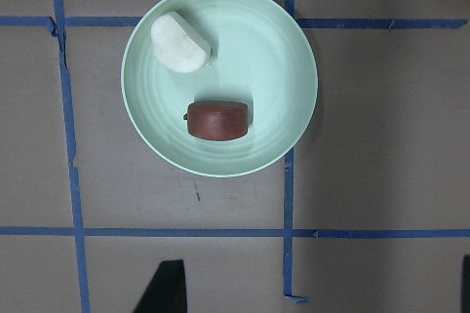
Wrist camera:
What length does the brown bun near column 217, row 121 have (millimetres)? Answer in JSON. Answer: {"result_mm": 62}
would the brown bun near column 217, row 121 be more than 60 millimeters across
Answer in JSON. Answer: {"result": false}
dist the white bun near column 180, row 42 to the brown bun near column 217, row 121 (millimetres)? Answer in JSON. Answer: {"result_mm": 87}
